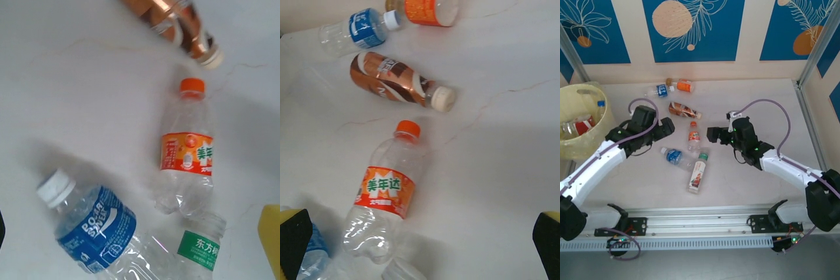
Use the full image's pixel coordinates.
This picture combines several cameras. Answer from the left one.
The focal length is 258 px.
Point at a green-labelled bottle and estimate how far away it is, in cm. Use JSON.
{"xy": [199, 247], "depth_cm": 27.1}
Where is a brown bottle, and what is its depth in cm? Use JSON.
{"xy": [168, 8], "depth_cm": 28.4}
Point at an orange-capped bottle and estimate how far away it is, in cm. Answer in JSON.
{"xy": [186, 152], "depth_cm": 26.6}
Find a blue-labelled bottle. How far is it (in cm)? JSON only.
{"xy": [93, 224], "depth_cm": 20.9}
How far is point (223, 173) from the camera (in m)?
0.352
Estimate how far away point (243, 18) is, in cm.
40.9
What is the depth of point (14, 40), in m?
0.262
